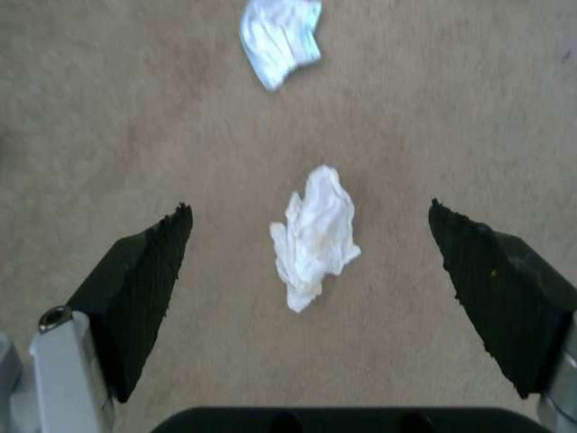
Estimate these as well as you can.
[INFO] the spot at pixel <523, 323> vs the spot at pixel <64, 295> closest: the spot at pixel <523, 323>
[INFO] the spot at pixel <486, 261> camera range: 9 cm
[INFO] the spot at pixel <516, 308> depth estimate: 8 cm
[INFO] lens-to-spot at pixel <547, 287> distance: 7 cm
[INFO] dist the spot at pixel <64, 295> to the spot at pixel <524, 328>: 46 cm
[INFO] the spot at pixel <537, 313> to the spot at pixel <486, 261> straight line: 2 cm
